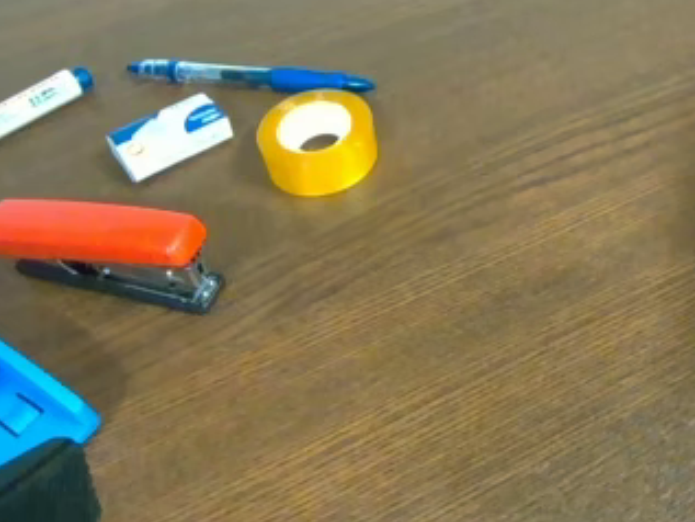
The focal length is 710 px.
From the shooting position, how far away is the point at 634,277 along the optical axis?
0.883 feet

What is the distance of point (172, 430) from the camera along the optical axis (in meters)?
0.264

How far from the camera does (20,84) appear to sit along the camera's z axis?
42.9cm

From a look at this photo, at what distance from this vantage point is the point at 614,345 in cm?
25.3

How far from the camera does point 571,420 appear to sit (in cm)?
23.8

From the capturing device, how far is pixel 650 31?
37.1cm

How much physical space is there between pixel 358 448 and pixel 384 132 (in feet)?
0.538

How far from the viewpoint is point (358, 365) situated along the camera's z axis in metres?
0.267

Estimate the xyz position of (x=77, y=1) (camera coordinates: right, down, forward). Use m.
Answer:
(-0.175, -0.172, 0.486)

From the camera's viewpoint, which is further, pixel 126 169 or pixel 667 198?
pixel 126 169

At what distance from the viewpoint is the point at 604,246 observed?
0.923 ft

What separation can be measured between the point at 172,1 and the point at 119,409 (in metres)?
0.294

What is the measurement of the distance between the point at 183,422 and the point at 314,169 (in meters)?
0.119

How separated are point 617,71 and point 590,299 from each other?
0.492 ft

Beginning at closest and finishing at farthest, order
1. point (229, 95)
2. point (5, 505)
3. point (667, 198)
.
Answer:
point (5, 505), point (667, 198), point (229, 95)

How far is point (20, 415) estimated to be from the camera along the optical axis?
10.51 inches

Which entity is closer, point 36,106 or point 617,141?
point 617,141

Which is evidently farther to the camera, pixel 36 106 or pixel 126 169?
pixel 36 106

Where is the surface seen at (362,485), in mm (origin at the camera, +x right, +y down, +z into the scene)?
(6, 73, 238)

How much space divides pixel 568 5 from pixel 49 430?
1.113ft

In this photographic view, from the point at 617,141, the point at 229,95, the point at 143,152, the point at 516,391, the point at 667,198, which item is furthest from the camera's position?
the point at 229,95

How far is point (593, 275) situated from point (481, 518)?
4.17 inches

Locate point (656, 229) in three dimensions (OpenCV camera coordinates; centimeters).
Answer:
(12.9, -1.3, 28.3)
